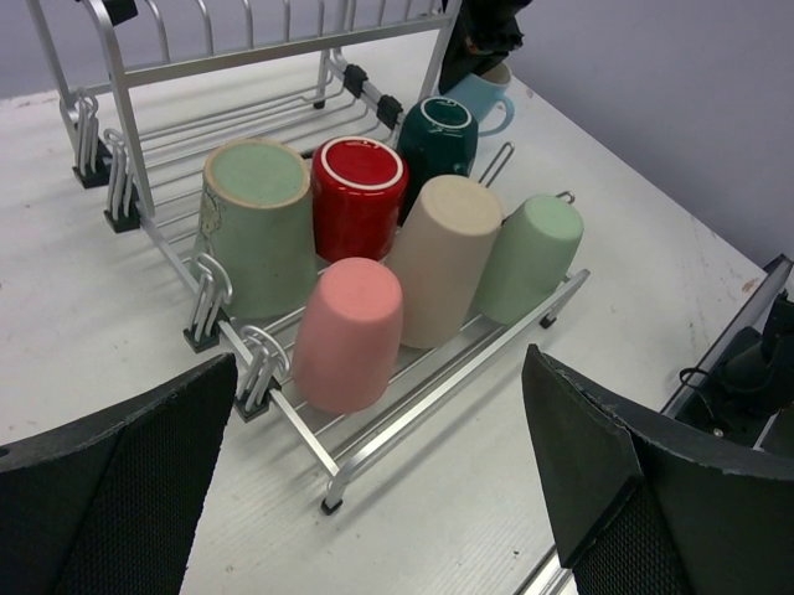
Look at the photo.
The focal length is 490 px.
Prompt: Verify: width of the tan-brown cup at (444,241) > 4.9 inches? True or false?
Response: False

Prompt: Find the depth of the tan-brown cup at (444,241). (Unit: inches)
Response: Roughly 13.0 inches

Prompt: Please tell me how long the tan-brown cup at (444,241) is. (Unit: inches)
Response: Roughly 5.6 inches

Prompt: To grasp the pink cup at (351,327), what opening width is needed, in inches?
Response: Roughly 2.7 inches

